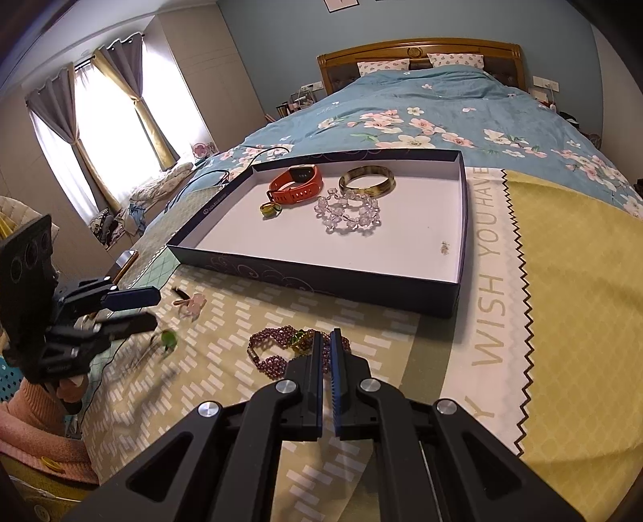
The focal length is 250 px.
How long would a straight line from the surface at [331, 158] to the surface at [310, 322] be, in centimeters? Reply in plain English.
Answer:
Roughly 21.8 cm in a straight line.
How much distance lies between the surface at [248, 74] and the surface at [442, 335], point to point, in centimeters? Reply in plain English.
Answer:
318.6 cm
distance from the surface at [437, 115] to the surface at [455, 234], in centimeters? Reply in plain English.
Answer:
Straight line: 74.6 cm.
